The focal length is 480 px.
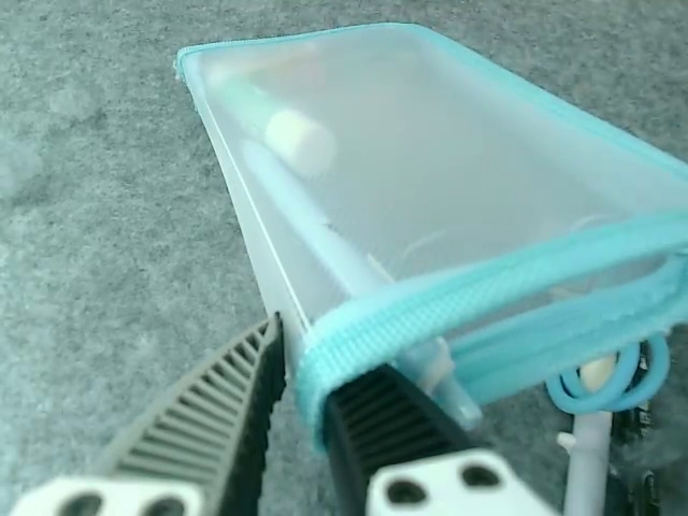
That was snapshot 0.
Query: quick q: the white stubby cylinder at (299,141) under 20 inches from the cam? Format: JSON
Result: {"result": true}
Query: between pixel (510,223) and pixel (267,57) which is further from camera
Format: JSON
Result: {"result": "pixel (267,57)"}
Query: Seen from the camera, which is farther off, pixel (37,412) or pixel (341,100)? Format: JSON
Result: {"result": "pixel (341,100)"}
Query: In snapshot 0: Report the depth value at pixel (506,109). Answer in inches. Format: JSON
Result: {"result_in": 9.4}
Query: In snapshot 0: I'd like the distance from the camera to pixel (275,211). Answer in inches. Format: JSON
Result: {"result_in": 6.7}
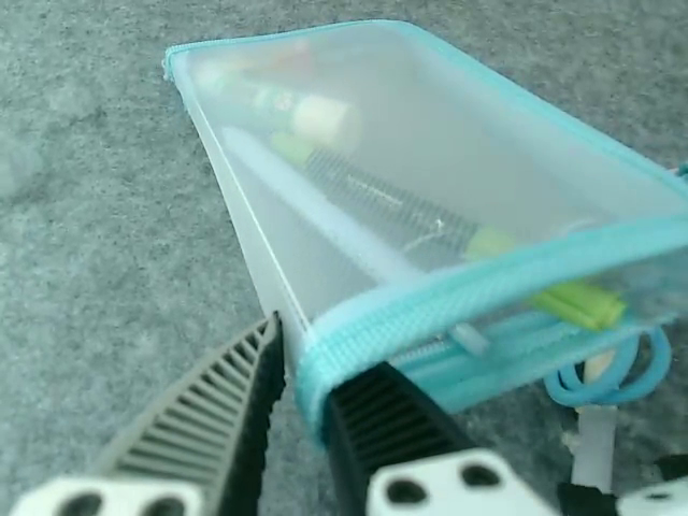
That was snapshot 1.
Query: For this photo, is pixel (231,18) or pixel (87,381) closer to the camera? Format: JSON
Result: {"result": "pixel (87,381)"}
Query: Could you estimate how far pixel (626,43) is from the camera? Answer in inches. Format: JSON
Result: {"result_in": 10.9}
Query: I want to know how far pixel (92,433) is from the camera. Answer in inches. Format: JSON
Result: {"result_in": 6.9}
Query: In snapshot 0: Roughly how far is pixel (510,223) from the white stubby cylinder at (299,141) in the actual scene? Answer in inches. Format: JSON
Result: {"result_in": 3.7}
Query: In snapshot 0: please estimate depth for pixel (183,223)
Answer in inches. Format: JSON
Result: {"result_in": 8.5}
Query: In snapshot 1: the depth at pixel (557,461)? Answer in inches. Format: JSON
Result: {"result_in": 7.0}
